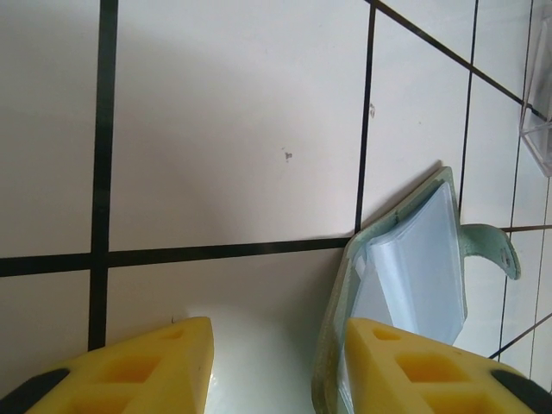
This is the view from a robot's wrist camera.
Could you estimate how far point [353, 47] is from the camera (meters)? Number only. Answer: 0.134
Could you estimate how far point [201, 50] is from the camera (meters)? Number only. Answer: 0.094
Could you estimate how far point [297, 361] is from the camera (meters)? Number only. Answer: 0.128
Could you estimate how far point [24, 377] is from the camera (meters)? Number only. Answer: 0.074
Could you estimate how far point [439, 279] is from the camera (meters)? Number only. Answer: 0.186
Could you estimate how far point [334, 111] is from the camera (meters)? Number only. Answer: 0.130
